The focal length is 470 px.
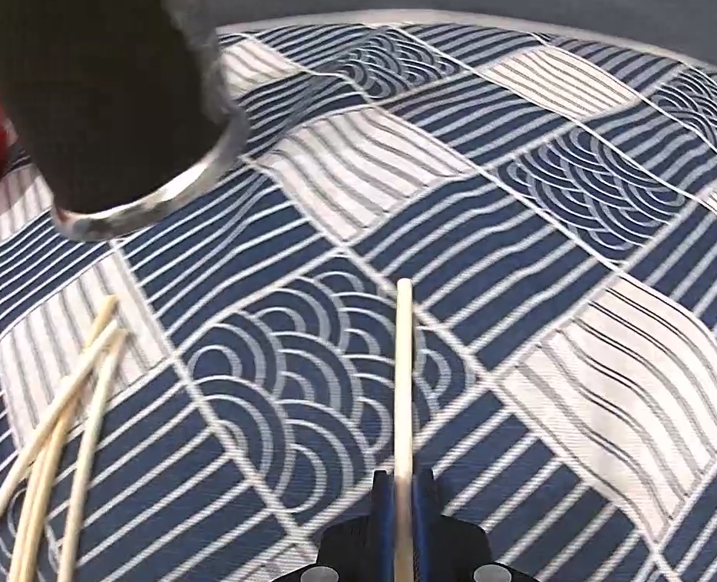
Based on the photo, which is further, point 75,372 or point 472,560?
point 75,372

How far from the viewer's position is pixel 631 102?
237 mm

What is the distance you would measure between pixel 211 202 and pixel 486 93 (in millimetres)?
157

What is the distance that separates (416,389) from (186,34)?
0.540 ft

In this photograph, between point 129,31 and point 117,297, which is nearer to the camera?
point 129,31

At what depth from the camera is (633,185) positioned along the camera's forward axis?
0.631ft

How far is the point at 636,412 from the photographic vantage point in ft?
0.42

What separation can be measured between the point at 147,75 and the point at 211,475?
5.96 inches

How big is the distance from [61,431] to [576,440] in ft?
0.57

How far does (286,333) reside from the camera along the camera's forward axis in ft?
0.52

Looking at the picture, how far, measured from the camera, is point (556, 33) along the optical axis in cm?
29.2

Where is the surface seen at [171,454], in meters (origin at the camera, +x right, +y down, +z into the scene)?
(-0.060, 0.049, 0.135)

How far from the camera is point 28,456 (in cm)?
13.5

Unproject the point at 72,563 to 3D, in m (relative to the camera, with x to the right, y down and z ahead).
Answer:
(-0.096, 0.083, 0.114)

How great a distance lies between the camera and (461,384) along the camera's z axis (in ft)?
0.46

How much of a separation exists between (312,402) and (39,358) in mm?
123

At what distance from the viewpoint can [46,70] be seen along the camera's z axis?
13.7 cm

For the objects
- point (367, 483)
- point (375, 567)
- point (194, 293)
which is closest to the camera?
point (375, 567)

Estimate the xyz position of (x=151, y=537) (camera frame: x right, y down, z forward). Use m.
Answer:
(-0.065, 0.071, 0.119)

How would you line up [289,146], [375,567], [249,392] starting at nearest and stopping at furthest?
[375,567], [249,392], [289,146]

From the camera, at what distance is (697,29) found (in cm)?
25.0

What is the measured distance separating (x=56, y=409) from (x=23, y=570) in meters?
0.06

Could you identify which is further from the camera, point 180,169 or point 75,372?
point 180,169
